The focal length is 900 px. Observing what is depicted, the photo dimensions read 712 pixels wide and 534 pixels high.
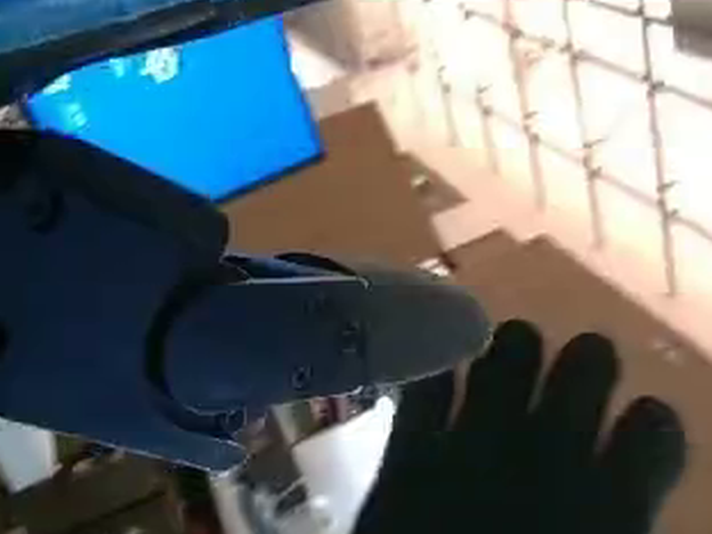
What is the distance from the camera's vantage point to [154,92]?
3.498 feet

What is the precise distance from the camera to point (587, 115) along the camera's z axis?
3.779 meters

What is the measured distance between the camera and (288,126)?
1.149 meters

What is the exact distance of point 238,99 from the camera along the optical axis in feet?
3.640

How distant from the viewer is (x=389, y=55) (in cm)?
458.8

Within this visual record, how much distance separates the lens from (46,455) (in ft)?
3.477

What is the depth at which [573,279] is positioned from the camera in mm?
3327

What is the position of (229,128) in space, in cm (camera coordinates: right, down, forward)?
(-15.8, -17.4, 112.2)

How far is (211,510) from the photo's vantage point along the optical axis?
2.635 m

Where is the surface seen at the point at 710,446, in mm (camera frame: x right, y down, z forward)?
(1008, 506, 2525)

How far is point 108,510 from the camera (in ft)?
8.574
